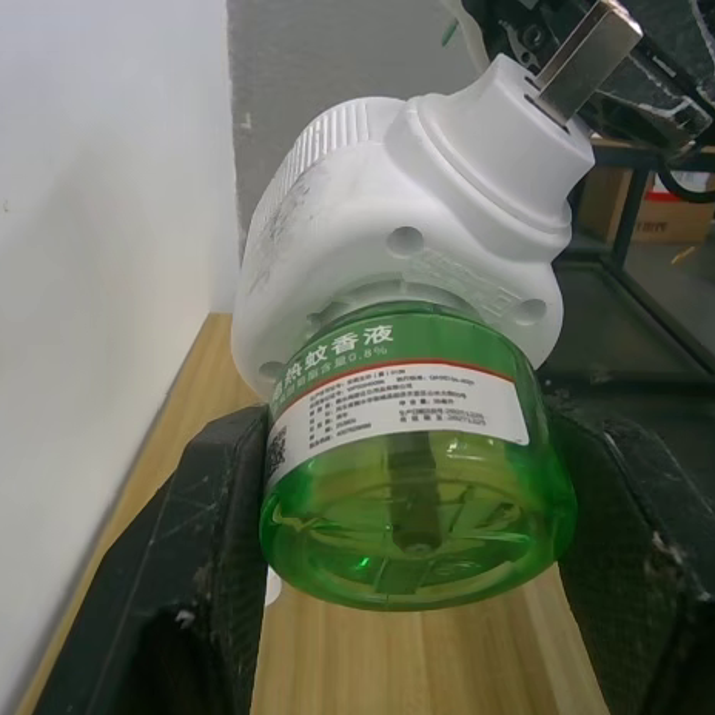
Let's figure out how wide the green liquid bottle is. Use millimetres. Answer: roughly 36 millimetres
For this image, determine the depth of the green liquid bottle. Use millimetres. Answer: roughly 70 millimetres
